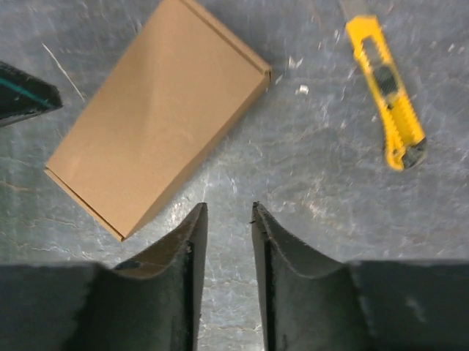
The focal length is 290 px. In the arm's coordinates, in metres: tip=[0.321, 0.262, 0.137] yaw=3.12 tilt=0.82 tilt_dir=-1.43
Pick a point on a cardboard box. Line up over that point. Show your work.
Cardboard box: at (187, 78)
Spot straight below the gripper: (251, 185)
Offset right in the image: about -0.041 m
Offset up in the image: about 0.085 m
Image right, in the arm's axes = (cos(yaw), sin(yaw)) = (cos(3.12), sin(3.12)) = (-1.000, 0.022)
Image up, in the arm's axes = (-sin(yaw), cos(yaw)) = (-0.022, -1.000)
Move = offset right * image right + offset up * image up = -0.041 * (-1.000, 0.022) + 0.085 * (-0.022, -1.000) = (0.039, -0.086) m
New position = tip + move = (0.321, 0.262) + (0.039, -0.086) = (0.360, 0.176) m
Length of the move = sqrt(0.039^2 + (-0.086)^2) = 0.094 m
Already lined up (within 0.02 m)? 0.094 >= 0.02, so no
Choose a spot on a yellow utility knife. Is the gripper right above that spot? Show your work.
Yellow utility knife: at (406, 142)
Spot straight below the gripper: (251, 185)
Offset right in the image: about 0.126 m
Offset up in the image: about 0.039 m
Image right, in the arm's axes = (cos(yaw), sin(yaw)) = (cos(3.12), sin(3.12)) = (-1.000, 0.022)
Image up, in the arm's axes = (-sin(yaw), cos(yaw)) = (-0.022, -1.000)
Move = offset right * image right + offset up * image up = 0.126 * (-1.000, 0.022) + 0.039 * (-0.022, -1.000) = (-0.127, -0.036) m
New position = tip + move = (0.321, 0.262) + (-0.127, -0.036) = (0.194, 0.226) m
Length of the move = sqrt((-0.127)^2 + (-0.036)^2) = 0.132 m
Lined up (within 0.02 m)? 0.132 >= 0.02, so no
